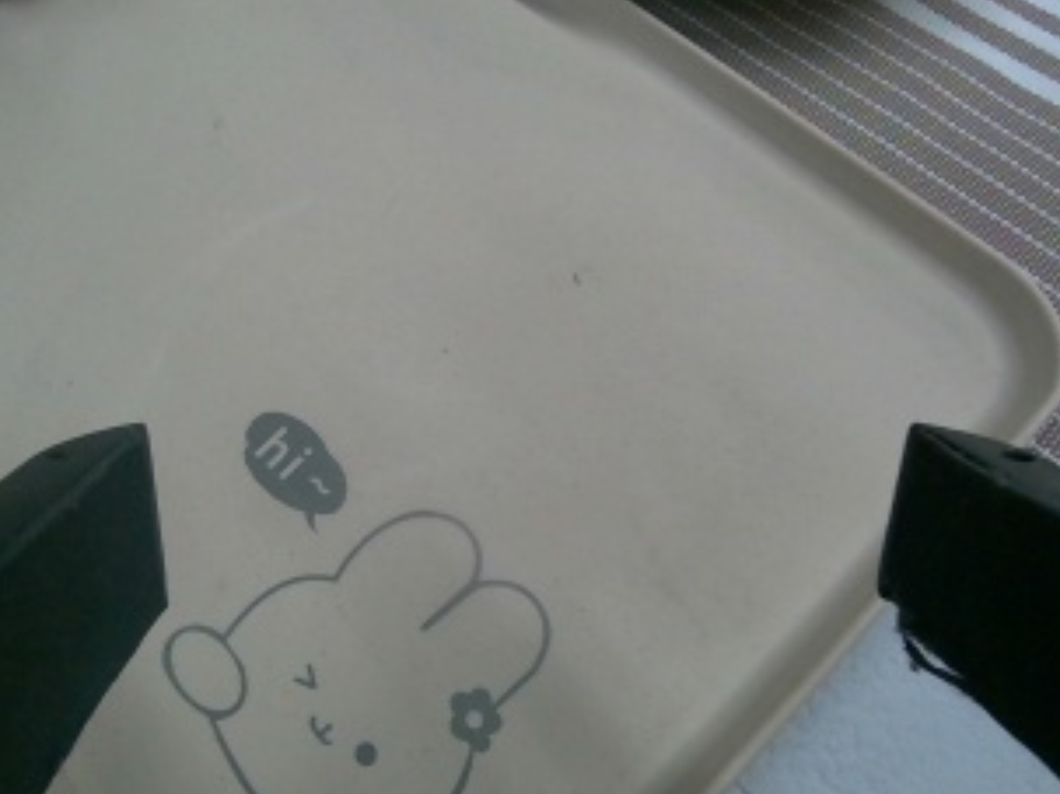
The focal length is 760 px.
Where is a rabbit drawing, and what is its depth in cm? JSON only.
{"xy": [348, 690], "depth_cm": 16.2}
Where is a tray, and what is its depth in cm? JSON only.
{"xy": [498, 201], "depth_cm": 22.7}
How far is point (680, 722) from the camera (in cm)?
16.1
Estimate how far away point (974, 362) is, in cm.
20.3
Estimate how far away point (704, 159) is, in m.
0.24
